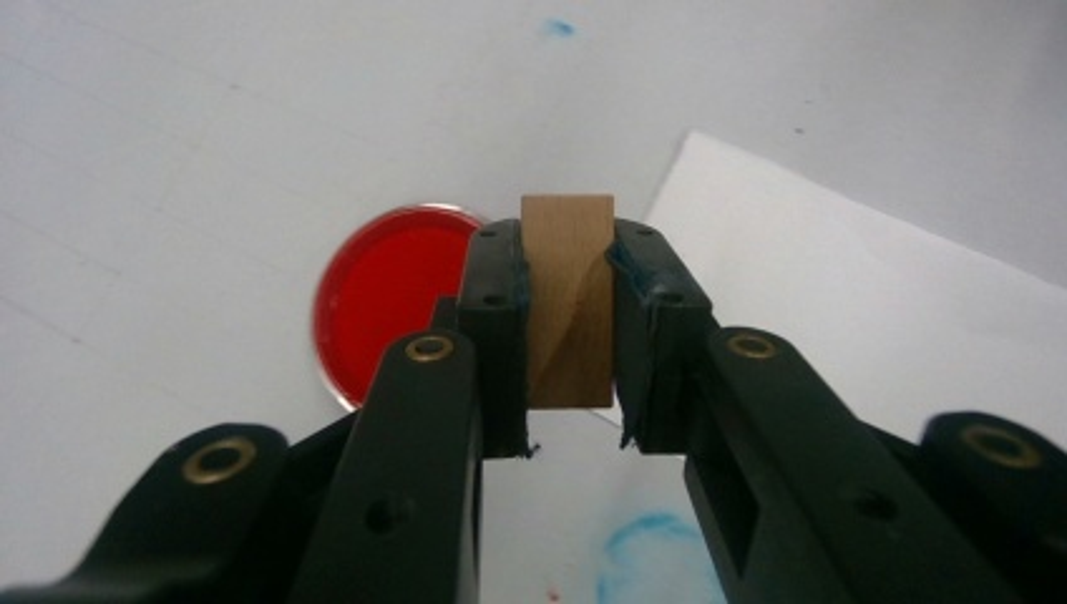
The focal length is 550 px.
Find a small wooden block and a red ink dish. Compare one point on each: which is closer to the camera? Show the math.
Small wooden block: at (572, 300), depth: about 9.2 cm
Red ink dish: at (391, 300), depth: about 18.9 cm
Comparison: 9.2 < 18.9
Closer: small wooden block
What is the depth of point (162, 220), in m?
0.220
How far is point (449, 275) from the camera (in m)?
0.188
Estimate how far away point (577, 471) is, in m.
0.183
